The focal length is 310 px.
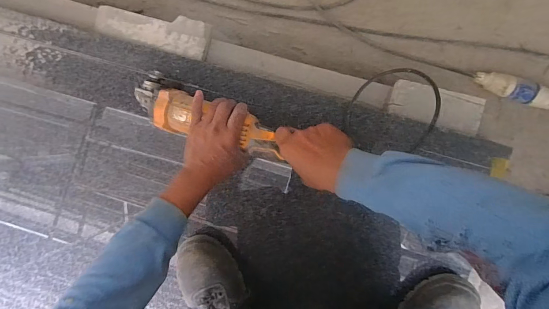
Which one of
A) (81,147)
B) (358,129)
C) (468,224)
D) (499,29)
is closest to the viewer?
(468,224)

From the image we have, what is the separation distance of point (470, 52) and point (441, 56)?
6.7cm

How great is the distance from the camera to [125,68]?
617 mm

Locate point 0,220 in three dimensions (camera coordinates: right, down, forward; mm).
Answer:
(-597, 144, 672)

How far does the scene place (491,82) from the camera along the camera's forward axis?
699 mm

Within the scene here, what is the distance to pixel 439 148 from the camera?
1.883 ft

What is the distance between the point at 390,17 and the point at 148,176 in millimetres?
659

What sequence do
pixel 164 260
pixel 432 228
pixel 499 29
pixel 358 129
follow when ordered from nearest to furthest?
pixel 432 228 < pixel 164 260 < pixel 358 129 < pixel 499 29

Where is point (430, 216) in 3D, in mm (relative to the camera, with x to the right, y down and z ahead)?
(155, 61, 305)

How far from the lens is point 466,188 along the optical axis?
11.40 inches

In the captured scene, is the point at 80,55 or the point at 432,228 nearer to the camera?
the point at 432,228

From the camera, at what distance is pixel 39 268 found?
2.178 feet

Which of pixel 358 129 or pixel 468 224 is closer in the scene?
pixel 468 224

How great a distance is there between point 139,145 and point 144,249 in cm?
29.9

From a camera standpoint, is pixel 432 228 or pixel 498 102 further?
pixel 498 102

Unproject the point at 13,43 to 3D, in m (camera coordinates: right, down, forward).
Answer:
(-0.542, -0.230, 0.640)

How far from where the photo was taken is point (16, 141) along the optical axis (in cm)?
65.3

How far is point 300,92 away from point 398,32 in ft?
1.116

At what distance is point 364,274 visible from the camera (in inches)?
23.79

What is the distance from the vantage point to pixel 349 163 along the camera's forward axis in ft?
1.208

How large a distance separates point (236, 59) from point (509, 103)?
0.641 metres

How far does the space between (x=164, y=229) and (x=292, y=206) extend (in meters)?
0.273

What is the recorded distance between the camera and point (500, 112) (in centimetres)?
73.0
